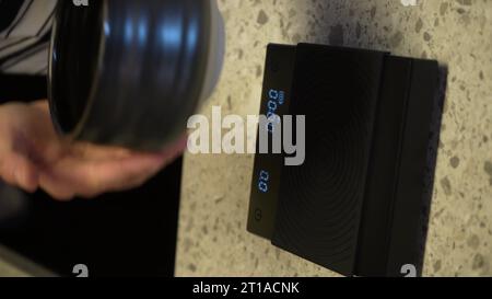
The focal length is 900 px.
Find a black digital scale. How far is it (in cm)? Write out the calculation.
Location: (347, 158)
Opposite edges: (340, 272), (353, 50)
Size in pixels = √((353 - 340)² + (272 - 50)²) = 222 px
Actual size ≈ 12.8 cm
Distance from the camera = focal length · actual size / size in pixels = 900 · 12.8 / 222 = 51.9 cm
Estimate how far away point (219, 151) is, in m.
0.664
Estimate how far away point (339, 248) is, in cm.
52.6
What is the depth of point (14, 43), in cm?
60.1
